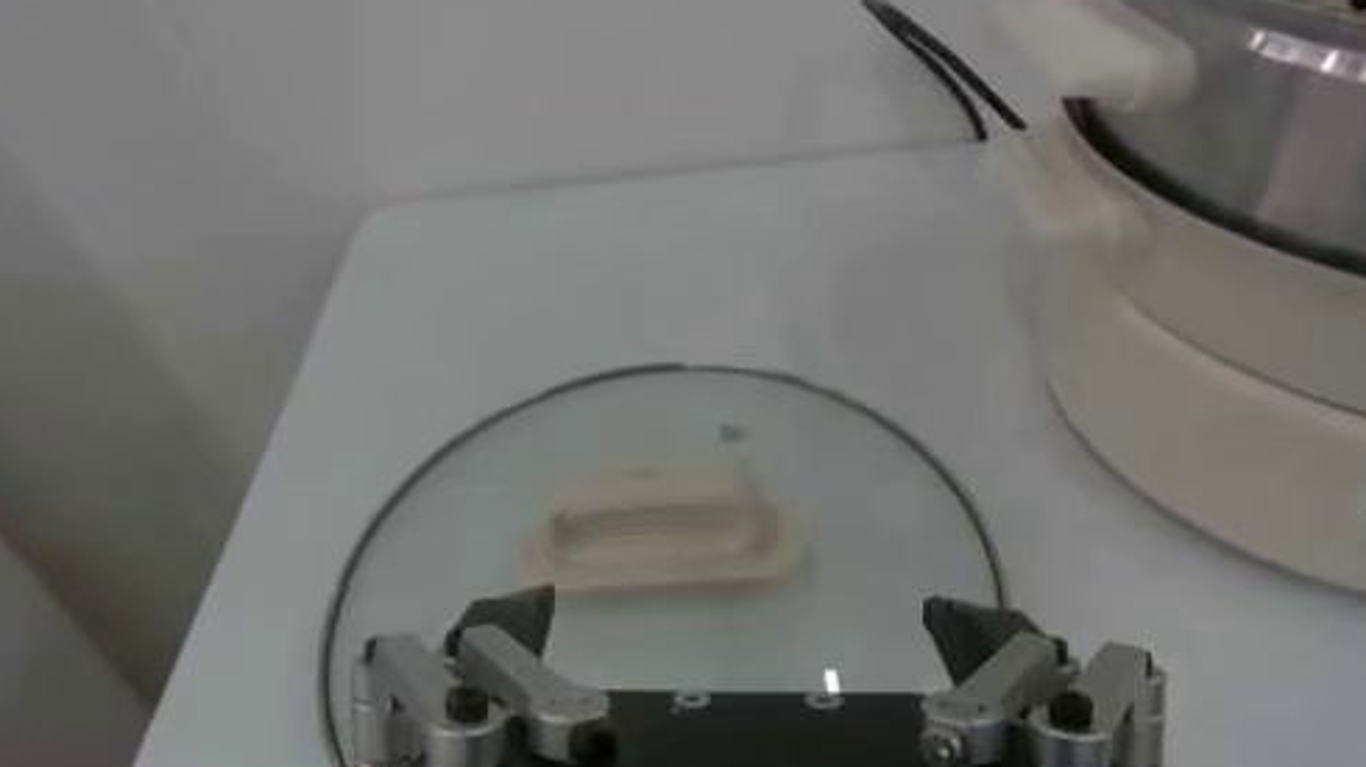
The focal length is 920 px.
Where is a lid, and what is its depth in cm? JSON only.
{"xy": [748, 528], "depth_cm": 36.4}
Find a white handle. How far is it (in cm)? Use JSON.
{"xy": [1108, 54], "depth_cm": 31.4}
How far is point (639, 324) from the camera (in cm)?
52.7
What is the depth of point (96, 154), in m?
0.607
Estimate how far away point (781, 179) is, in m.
0.643
